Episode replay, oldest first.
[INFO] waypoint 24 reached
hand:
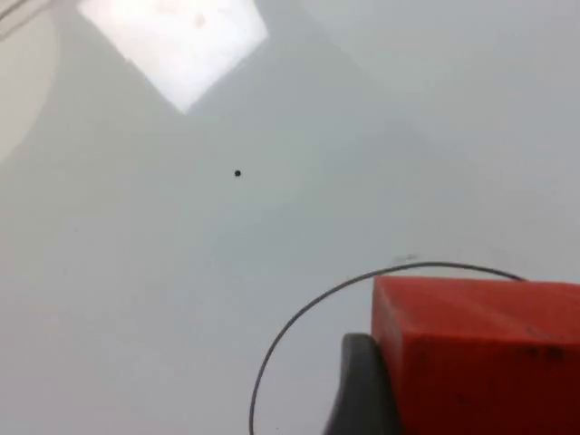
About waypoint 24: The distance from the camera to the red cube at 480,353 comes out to 3.5 inches.
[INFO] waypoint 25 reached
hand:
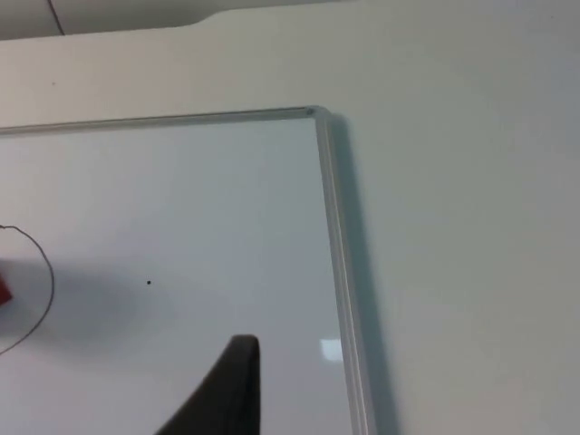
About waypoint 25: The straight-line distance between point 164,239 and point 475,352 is 10.5 inches.
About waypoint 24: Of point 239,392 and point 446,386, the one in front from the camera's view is point 446,386.
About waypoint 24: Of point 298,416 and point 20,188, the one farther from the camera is point 20,188.
